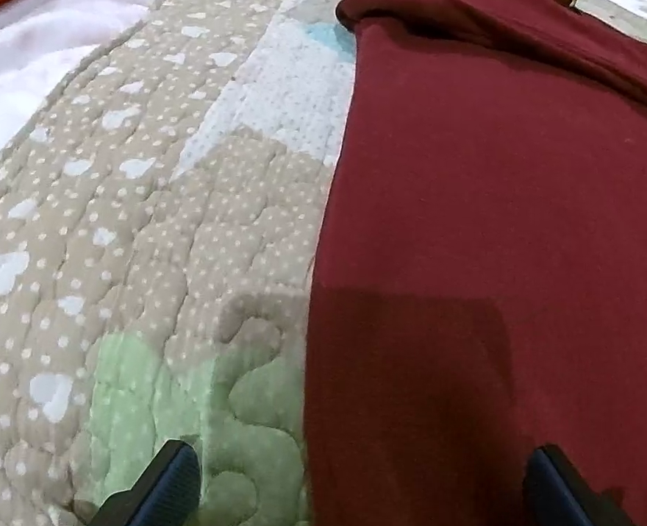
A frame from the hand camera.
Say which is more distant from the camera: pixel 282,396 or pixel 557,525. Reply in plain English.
Pixel 282,396 sits farther back.
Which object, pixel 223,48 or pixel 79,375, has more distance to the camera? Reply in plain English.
Pixel 223,48, I'd say.
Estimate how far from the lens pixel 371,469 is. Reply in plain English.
About 10.7 centimeters.
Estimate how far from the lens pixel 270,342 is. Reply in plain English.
Roughly 13.2 centimeters.
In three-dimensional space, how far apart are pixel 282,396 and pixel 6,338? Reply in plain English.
8.9 centimeters
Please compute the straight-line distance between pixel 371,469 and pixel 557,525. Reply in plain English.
It comes to 4.9 centimeters.
